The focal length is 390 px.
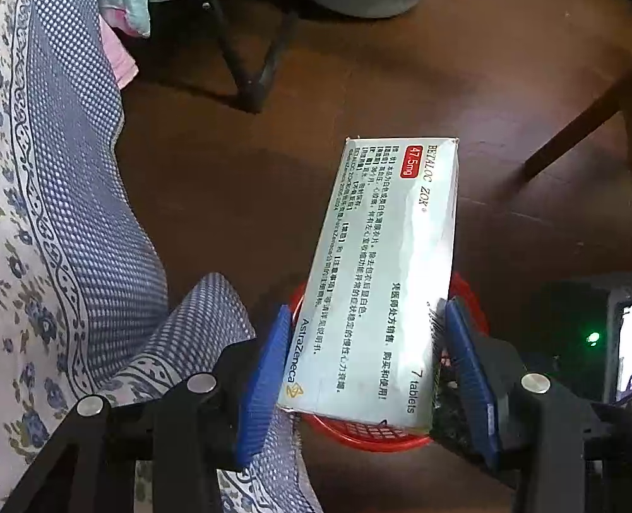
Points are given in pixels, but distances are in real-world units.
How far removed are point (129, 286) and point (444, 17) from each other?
821 mm

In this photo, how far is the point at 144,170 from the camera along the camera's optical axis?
22.60 inches

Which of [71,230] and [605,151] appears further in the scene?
[605,151]

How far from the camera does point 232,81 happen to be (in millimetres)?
622

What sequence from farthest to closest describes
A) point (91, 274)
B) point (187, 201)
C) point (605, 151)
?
1. point (605, 151)
2. point (187, 201)
3. point (91, 274)

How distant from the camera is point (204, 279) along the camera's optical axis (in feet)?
1.12

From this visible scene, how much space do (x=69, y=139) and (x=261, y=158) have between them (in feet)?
1.17

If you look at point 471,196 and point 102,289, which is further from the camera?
point 471,196

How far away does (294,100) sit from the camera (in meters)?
0.62

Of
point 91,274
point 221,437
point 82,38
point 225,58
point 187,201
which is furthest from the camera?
point 187,201

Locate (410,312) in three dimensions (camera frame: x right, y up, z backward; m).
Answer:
(0.026, -0.016, -0.106)

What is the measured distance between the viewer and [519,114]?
66.5 cm

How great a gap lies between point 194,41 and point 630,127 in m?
0.74

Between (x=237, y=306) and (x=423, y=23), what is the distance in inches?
27.69

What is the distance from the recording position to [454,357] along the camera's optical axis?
0.10m

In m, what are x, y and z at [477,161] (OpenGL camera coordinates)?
(0.283, 0.165, -0.628)

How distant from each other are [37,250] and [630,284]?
0.898 feet

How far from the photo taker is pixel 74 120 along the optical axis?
0.31 metres

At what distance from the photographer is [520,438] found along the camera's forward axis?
62 mm

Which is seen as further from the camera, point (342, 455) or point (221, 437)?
point (342, 455)

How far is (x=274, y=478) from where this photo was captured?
0.22 metres

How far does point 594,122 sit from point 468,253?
29.4 cm

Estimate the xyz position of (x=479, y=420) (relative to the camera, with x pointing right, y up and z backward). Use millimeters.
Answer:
(33, -36, -72)
